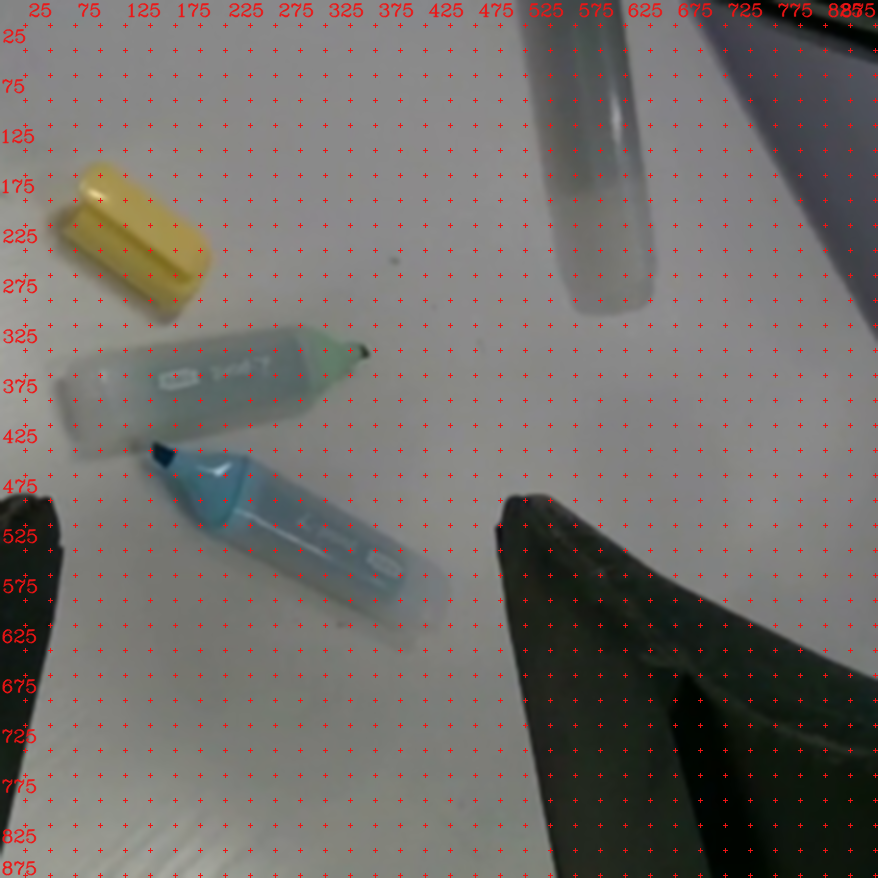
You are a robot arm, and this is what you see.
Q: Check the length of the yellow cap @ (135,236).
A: 1.7 inches.
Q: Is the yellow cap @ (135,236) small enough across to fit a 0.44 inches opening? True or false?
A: False.
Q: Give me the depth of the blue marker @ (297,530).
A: 11.8 inches.
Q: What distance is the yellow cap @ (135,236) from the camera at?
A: 11.5 inches.
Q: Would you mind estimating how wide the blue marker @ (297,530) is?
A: 0.9 inches.
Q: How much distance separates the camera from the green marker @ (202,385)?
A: 11.6 inches.
